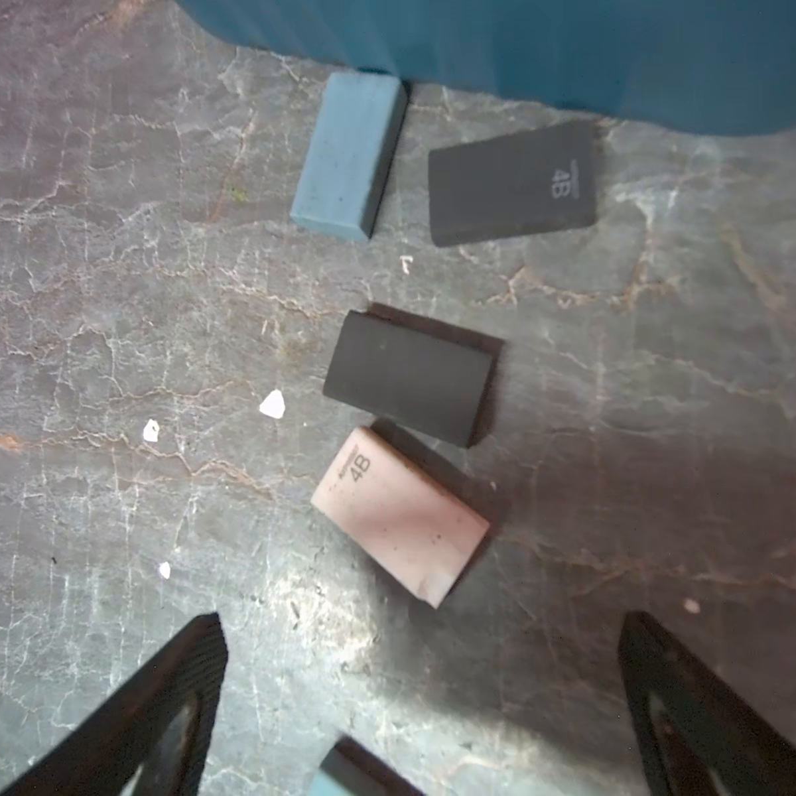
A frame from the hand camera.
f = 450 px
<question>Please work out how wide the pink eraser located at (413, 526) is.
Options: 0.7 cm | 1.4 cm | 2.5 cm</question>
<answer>2.5 cm</answer>
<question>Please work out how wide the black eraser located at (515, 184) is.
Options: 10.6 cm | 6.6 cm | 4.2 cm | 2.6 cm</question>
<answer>2.6 cm</answer>
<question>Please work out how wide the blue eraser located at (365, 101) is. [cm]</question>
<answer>2.6 cm.</answer>
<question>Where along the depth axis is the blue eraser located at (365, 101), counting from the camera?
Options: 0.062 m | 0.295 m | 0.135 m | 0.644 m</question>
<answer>0.135 m</answer>
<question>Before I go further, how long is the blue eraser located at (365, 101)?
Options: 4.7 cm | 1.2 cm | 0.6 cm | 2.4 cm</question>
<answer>4.7 cm</answer>
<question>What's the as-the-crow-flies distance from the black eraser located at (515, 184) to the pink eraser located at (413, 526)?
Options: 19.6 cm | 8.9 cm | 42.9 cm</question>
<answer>8.9 cm</answer>
